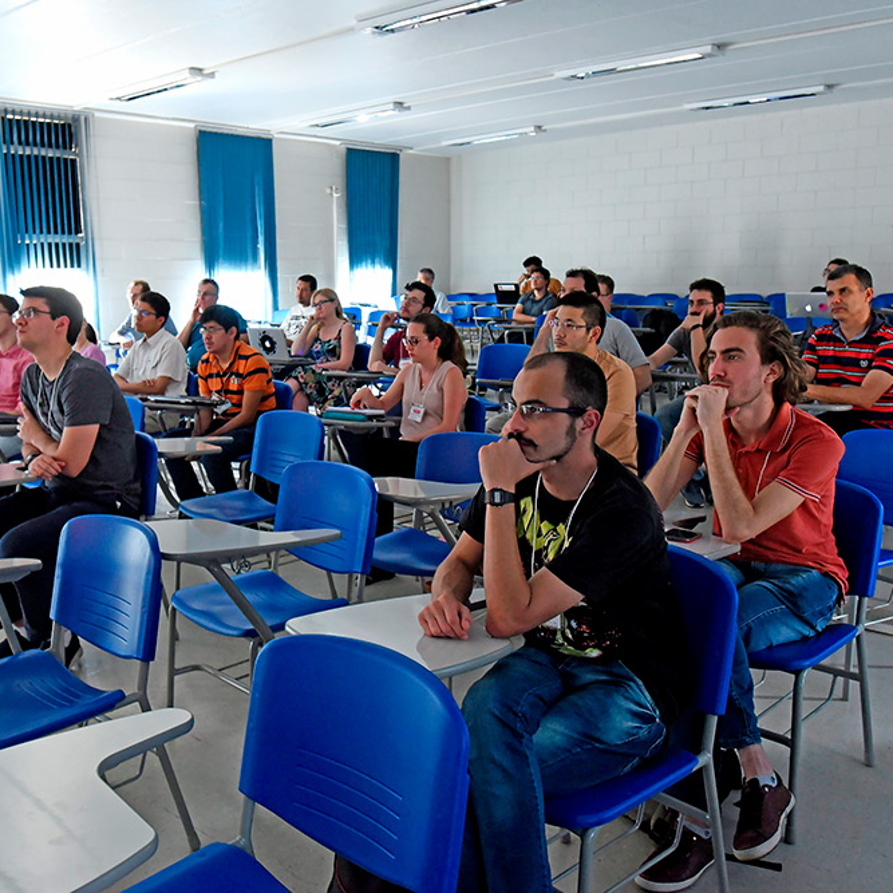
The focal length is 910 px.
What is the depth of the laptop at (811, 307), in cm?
817.2
